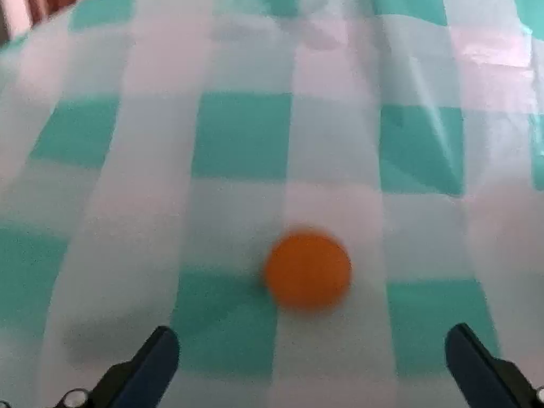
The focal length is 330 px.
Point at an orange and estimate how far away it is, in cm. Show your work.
Position in the image: (307, 270)
Opposite edges: (264, 269), (351, 269)
Apparent size = 351 − 264 = 87 px
True size ≈ 4.0 cm
Distance from the camera = focal length × true size ÷ apparent size = 330 × 4.0 ÷ 87 = 15.2 cm
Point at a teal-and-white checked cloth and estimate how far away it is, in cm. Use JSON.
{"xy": [517, 169], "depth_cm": 19.2}
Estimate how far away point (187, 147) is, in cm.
18.2
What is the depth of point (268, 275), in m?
0.152
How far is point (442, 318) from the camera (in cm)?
15.6
